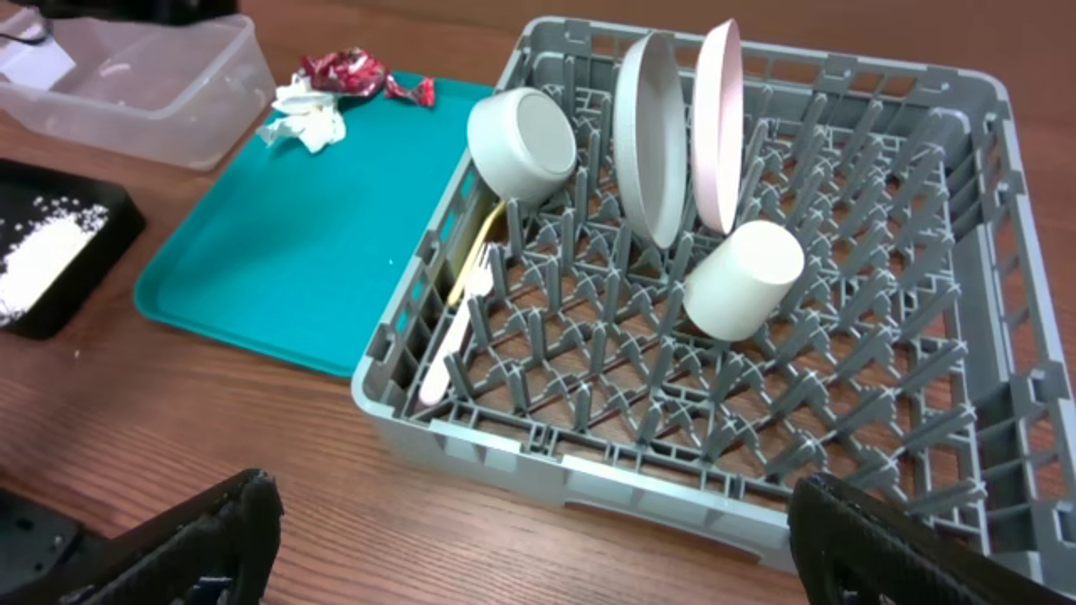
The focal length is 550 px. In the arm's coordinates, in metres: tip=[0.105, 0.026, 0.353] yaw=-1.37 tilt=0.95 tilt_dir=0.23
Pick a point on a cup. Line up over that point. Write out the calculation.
Cup: pixel (737, 284)
Where the gripper would land: (551, 586)
Gap right in the picture ≈ 0.143 m
Gap up in the picture ≈ 0.201 m
Picture right, in the arm's axes = (cos(yaw), sin(yaw)) = (cos(-1.37), sin(-1.37)) = (0.199, -0.980)
Picture up, in the arm's axes = (-sin(yaw), cos(yaw)) = (0.980, 0.199)
Move = gap right × picture right + gap up × picture up = 0.143 × (0.199, -0.980) + 0.201 × (0.980, 0.199) = (0.225, -0.100) m
Target = tip + move = (0.105, 0.026) + (0.225, -0.100) = (0.330, -0.074) m
Length of the move = √(0.225² + (-0.100)²) = 0.246 m
Lined up before moving (within 0.02 m)? 0.246 ≥ 0.02, so no
